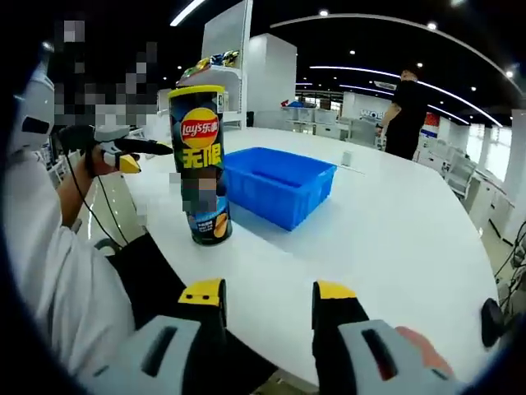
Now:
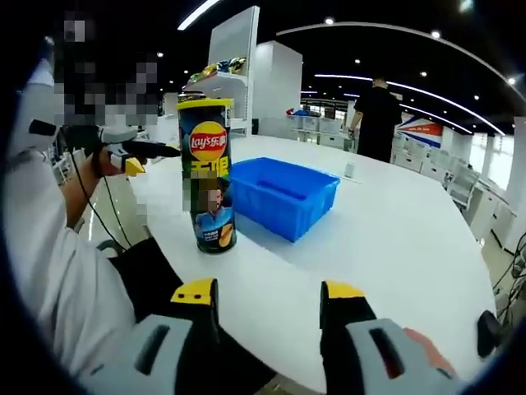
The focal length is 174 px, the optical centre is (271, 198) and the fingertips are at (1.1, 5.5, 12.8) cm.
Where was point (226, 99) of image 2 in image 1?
[218, 86]
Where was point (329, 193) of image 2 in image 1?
[326, 181]
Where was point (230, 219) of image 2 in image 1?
[224, 208]
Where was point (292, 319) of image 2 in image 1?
[289, 312]
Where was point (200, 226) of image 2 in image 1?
[193, 217]
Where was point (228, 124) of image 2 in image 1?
[220, 111]
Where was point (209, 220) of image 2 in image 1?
[202, 211]
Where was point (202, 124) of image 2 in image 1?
[194, 111]
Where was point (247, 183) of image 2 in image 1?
[242, 172]
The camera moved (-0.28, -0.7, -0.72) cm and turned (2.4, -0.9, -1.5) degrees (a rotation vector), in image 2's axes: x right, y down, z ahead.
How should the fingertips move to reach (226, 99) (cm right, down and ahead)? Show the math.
Same point in image 1: (218, 86)
Lens distortion: too large to triangulate
Depth by eye ≈ 16.5 cm
Right of the camera ≈ -5.0 cm
Down from the camera ≈ -10.9 cm
From the fingertips = (right, down, depth) − fingertips = (-5.0, -10.9, 16.5) − (1.1, 5.5, 12.8) = (-6.1, -16.4, 3.7) cm
Between the fingers? no
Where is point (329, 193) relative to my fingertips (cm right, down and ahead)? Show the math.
Same point in image 1: (326, 181)
Lens distortion: small
Without the rotation = (326, 181) rotated by (-2.4, 0.9, 1.5) degrees = (329, 190)
Shift in y = 190 − 193 = -3 px, too small to triangulate
Depth by eye ≈ 32.1 cm
Right of the camera ≈ 11.3 cm
Down from the camera ≈ -0.9 cm
From the fingertips = (right, down, depth) − fingertips = (11.3, -0.9, 32.1) − (1.1, 5.5, 12.8) = (10.2, -6.4, 19.3) cm
Between the fingers? no
